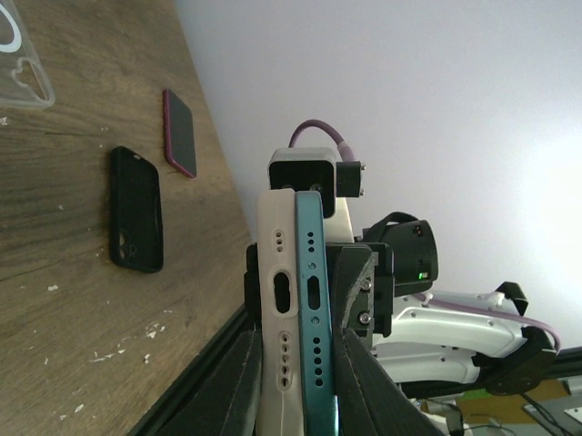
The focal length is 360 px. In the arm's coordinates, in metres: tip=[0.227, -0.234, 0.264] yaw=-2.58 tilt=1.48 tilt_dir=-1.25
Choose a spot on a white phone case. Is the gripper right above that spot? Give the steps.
White phone case: at (277, 309)
Where the gripper would land: (296, 350)
Offset right in the image: about -0.009 m
Offset up in the image: about 0.009 m
Image right, in the arm's axes = (cos(yaw), sin(yaw)) = (cos(-2.58), sin(-2.58)) = (-0.846, -0.533)
Image up, in the arm's axes = (-sin(yaw), cos(yaw)) = (0.533, -0.846)
Move = offset right * image right + offset up * image up = -0.009 * (-0.846, -0.533) + 0.009 * (0.533, -0.846) = (0.012, -0.003) m
Target = tip + move = (0.227, -0.234) + (0.012, -0.003) = (0.239, -0.237) m
Length of the move = sqrt(0.012^2 + (-0.003)^2) = 0.012 m
Lined up (within 0.02 m)? 0.012 < 0.02, so yes
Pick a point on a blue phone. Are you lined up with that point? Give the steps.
Blue phone: at (314, 309)
Where the gripper would land: (296, 350)
Offset right in the image: about -0.007 m, after correcting for the viewing angle (in raw pixels, the point is right of the landing spot)
Offset up in the image: about 0.008 m
Image right, in the arm's axes = (cos(yaw), sin(yaw)) = (cos(-2.58), sin(-2.58)) = (-0.846, -0.533)
Image up, in the arm's axes = (-sin(yaw), cos(yaw)) = (0.533, -0.846)
Move = offset right * image right + offset up * image up = -0.007 * (-0.846, -0.533) + 0.008 * (0.533, -0.846) = (0.010, -0.003) m
Target = tip + move = (0.227, -0.234) + (0.010, -0.003) = (0.237, -0.237) m
Length of the move = sqrt(0.010^2 + (-0.003)^2) = 0.010 m
Lined up (within 0.02 m)? 0.010 < 0.02, so yes
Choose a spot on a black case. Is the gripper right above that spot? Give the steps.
Black case: at (136, 209)
Where the gripper would land: (296, 350)
Offset right in the image: about 0.092 m, after correcting for the viewing angle (in raw pixels, the point is left of the landing spot)
Offset up in the image: about 0.292 m
Image right, in the arm's axes = (cos(yaw), sin(yaw)) = (cos(-2.58), sin(-2.58)) = (-0.846, -0.533)
Image up, in the arm's axes = (-sin(yaw), cos(yaw)) = (0.533, -0.846)
Move = offset right * image right + offset up * image up = 0.092 * (-0.846, -0.533) + 0.292 * (0.533, -0.846) = (0.078, -0.296) m
Target = tip + move = (0.227, -0.234) + (0.078, -0.296) = (0.305, -0.530) m
Length of the move = sqrt(0.078^2 + (-0.296)^2) = 0.306 m
Lined up (within 0.02 m)? 0.306 >= 0.02, so no
